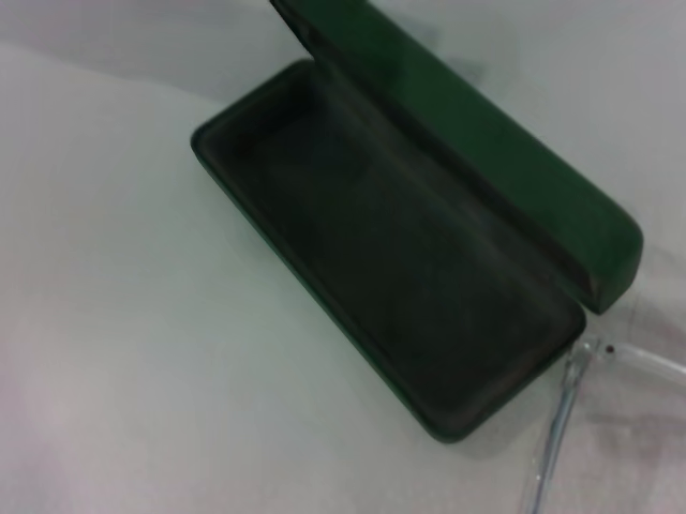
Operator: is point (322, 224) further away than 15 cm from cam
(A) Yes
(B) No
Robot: (A)
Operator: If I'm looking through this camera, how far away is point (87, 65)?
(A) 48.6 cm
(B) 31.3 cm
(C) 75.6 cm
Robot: (B)
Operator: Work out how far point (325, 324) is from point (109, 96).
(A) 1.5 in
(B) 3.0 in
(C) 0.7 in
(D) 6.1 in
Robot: (D)
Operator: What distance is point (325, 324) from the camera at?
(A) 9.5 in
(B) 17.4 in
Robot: (A)
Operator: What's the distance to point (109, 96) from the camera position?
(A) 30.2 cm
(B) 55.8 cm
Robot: (A)
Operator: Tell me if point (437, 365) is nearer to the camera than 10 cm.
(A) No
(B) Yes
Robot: (A)
